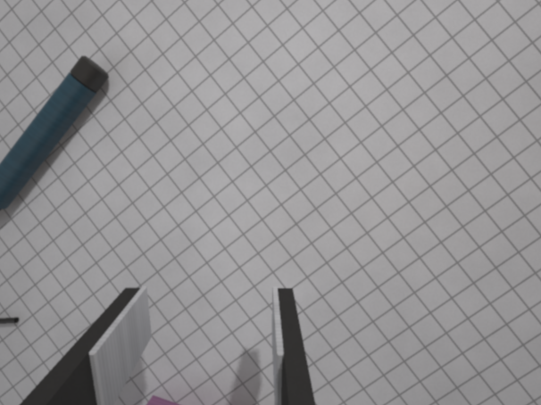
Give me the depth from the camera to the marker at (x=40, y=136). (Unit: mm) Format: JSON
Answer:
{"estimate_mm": 150}
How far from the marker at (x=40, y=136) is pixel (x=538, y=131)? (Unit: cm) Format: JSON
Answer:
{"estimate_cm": 24.8}
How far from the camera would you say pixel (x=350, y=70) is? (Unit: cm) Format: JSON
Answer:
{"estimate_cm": 15.0}
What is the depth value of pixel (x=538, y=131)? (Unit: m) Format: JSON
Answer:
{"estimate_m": 0.144}
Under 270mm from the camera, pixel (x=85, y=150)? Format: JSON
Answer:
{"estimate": true}
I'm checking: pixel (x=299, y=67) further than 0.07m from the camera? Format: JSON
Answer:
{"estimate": true}
